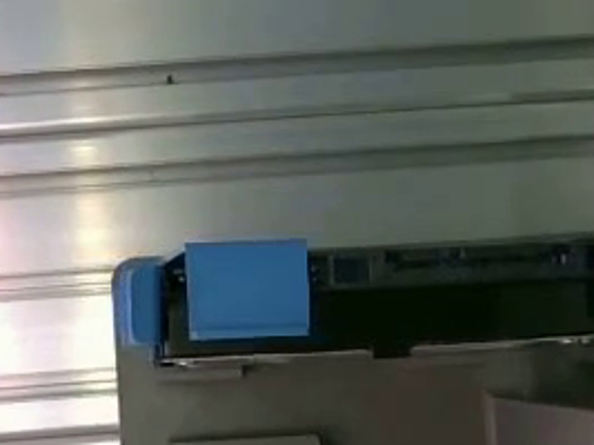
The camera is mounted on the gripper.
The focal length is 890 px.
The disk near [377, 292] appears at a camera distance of 8 inches.
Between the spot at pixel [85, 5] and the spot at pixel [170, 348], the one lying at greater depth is the spot at pixel [85, 5].
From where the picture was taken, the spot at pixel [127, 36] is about 14 inches away.
